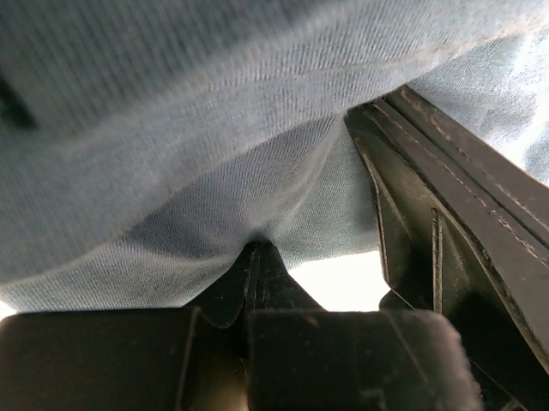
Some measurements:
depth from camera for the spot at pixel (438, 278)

The spot at pixel (438, 278) sits about 103 mm away.

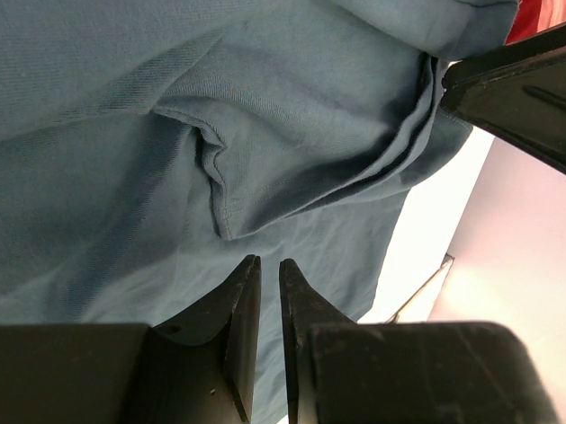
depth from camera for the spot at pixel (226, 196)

The spot at pixel (226, 196) sits about 162 mm away.

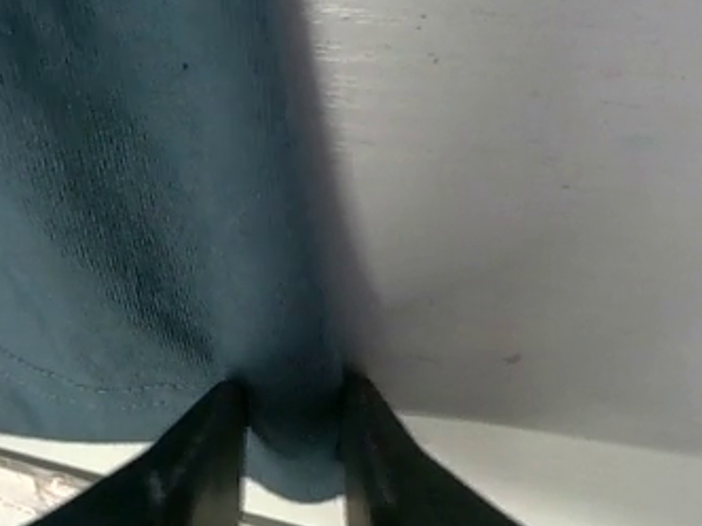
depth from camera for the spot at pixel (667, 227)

The spot at pixel (667, 227) sits about 101 mm away.

